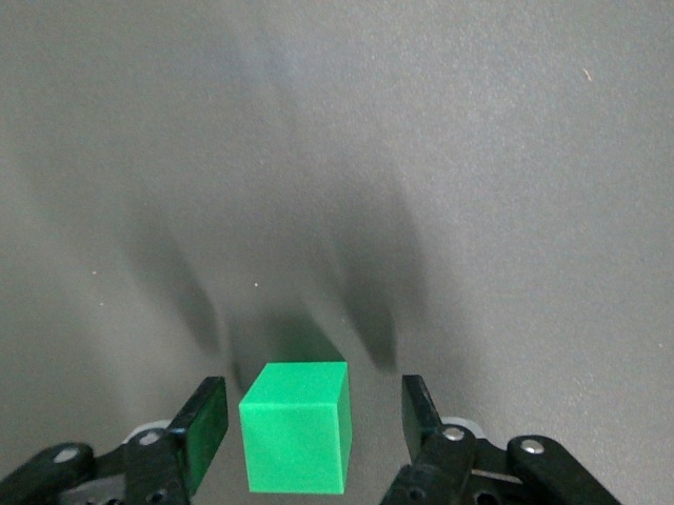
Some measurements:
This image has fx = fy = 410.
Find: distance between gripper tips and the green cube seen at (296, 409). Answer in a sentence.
The gap between the jaw tips and the green cube seen at (296, 409) is about 3.8 centimeters.
